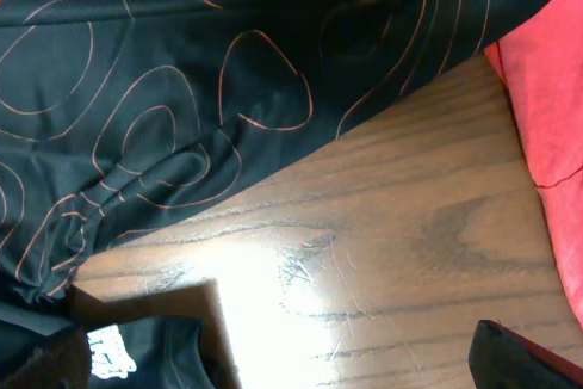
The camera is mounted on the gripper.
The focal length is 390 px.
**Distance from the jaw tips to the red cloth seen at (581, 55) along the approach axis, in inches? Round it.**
5

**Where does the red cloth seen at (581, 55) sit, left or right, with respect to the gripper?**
right

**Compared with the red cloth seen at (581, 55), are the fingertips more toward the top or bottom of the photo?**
bottom

